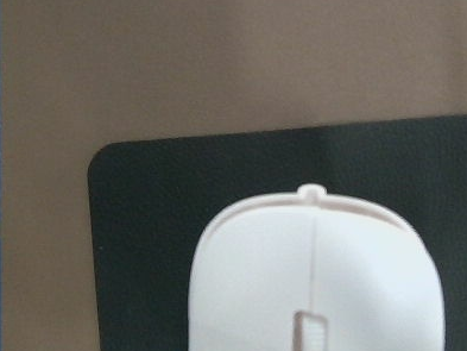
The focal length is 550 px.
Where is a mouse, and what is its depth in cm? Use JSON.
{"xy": [315, 300], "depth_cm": 13.7}
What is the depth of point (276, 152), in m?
0.18
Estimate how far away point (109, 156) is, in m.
0.19
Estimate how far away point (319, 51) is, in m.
0.18
